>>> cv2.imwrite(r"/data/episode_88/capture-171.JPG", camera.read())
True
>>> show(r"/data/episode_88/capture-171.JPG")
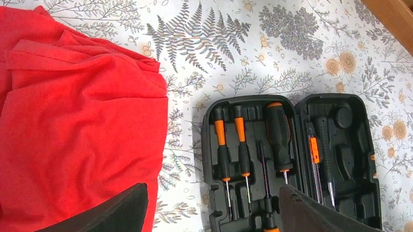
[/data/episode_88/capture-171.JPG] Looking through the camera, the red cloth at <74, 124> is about 261 millimetres away.
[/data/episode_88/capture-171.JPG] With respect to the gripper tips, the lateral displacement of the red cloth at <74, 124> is 139 millimetres left.
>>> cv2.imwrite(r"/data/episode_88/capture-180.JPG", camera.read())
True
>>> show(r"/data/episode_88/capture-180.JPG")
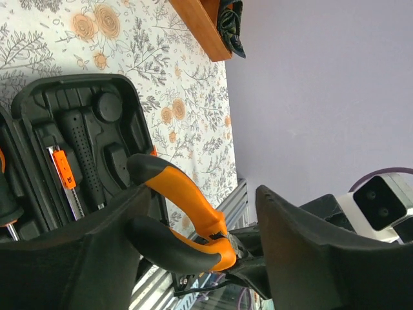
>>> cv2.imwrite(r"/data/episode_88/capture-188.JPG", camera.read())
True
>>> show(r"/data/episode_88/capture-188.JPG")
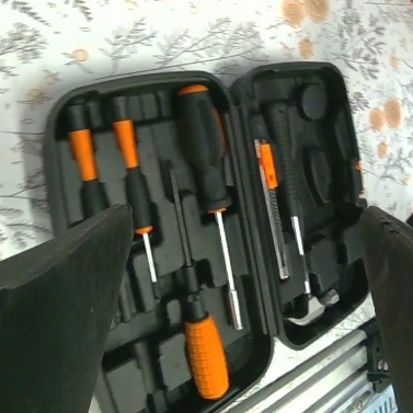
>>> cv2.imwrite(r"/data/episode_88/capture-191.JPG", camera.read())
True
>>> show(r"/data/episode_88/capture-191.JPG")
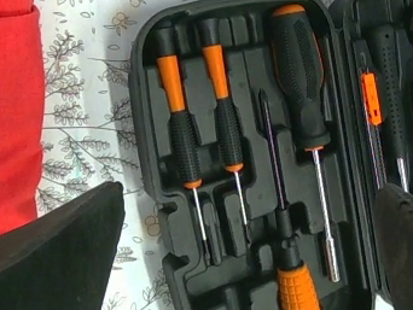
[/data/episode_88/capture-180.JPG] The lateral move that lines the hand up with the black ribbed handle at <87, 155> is 124 millimetres left.
